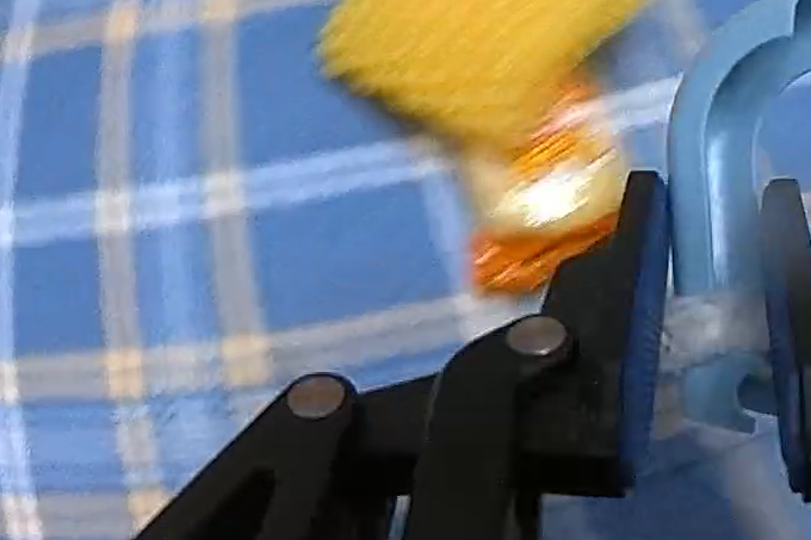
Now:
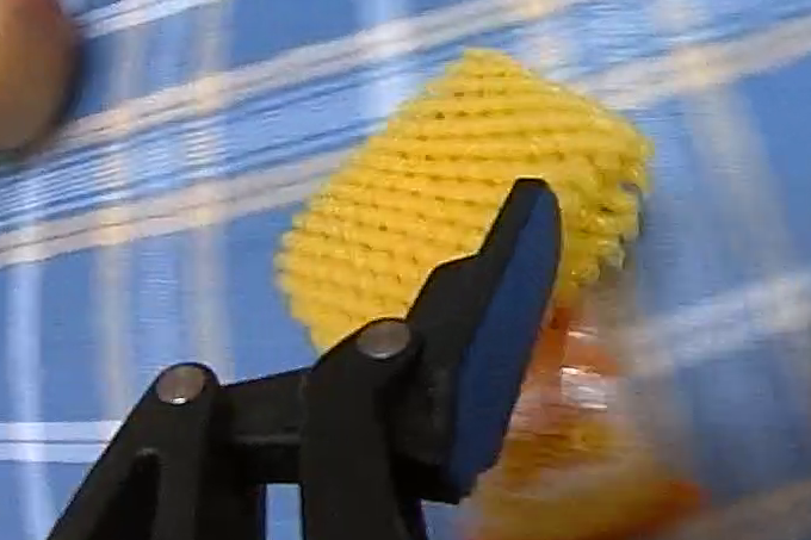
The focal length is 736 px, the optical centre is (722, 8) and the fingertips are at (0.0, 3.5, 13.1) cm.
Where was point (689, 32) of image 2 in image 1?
out of view
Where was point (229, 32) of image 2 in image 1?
out of view
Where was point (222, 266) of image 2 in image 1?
[236, 55]
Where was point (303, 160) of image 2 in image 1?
out of view
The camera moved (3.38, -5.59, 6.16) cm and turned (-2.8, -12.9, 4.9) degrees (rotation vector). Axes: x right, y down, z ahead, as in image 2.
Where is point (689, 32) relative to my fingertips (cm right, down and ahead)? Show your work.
Match in image 1: out of view, so can't triangulate
Depth by eye ≈ 20.5 cm
Right of the camera = (x − centre x) × depth / focal length = (689 − 722) × 20.5 / 736 = -0.9 cm
Down from the camera = (y − centre y) × depth / focal length = (32 − 8) × 20.5 / 736 = 0.7 cm
Offset = (right, down, depth) − fingertips = (-0.9, 0.7, 20.5) − (0.0, 3.5, 13.1) = (-0.9, -2.8, 7.4) cm
Between the fingers? no
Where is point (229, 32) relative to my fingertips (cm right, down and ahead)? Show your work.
Match in image 1: out of view, so can't triangulate
Depth by eye ≈ 20.1 cm
Right of the camera ≈ -16.1 cm
Down from the camera ≈ 0.8 cm
Offset = (right, down, depth) − fingertips = (-16.1, 0.8, 20.1) − (0.0, 3.5, 13.1) = (-16.1, -2.7, 7.0) cm
Between the fingers? no
